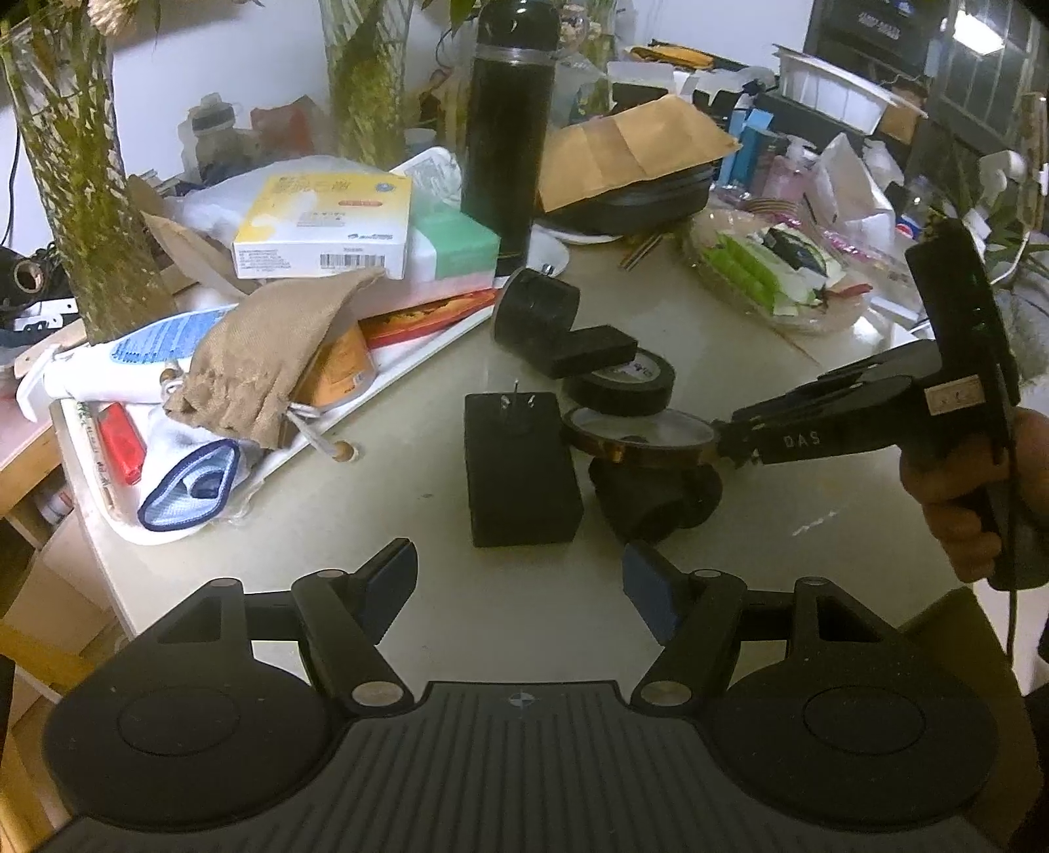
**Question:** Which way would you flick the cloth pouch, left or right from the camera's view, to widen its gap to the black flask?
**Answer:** left

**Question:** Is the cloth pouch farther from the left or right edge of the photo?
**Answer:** right

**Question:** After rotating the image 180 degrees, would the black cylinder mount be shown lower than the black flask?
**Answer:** no

